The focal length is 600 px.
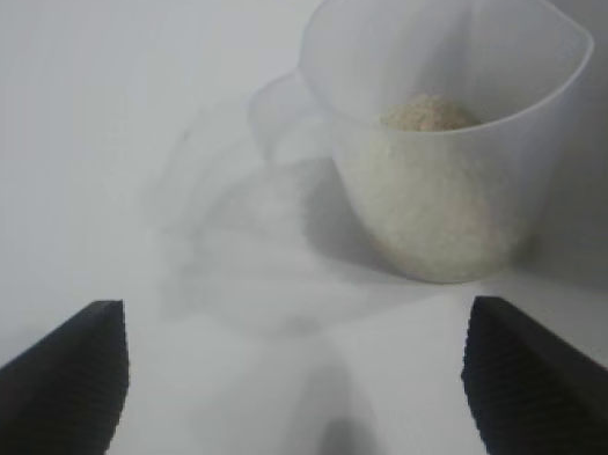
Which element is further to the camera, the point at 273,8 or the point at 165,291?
the point at 273,8

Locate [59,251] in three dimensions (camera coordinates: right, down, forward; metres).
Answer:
(-0.099, 0.010, 0.244)

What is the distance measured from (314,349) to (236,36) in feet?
0.589

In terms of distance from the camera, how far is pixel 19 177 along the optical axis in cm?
27.7

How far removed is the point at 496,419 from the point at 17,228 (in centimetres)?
21.7

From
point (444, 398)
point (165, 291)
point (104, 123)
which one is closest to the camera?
point (444, 398)

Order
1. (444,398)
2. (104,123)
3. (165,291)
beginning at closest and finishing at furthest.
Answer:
(444,398)
(165,291)
(104,123)

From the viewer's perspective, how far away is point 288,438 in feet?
0.587

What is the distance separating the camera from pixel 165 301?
0.218 m

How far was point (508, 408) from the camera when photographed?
10.5 cm

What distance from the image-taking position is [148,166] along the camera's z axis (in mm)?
262

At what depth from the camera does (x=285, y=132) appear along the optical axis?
255 mm

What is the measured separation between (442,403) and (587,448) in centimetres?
9.7

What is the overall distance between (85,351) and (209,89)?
0.201 meters

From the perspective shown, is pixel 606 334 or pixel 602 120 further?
pixel 602 120

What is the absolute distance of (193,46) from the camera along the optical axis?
30.6cm

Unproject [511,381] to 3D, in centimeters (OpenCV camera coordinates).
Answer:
(3.5, 2.6, 10.3)

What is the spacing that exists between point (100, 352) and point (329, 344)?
9.7 centimetres

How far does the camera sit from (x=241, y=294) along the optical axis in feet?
0.695

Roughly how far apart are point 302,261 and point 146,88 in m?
0.138

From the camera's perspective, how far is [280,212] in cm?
23.0

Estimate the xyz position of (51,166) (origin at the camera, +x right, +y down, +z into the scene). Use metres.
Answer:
(-0.117, -0.028, 0.277)

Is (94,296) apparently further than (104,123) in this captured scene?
No
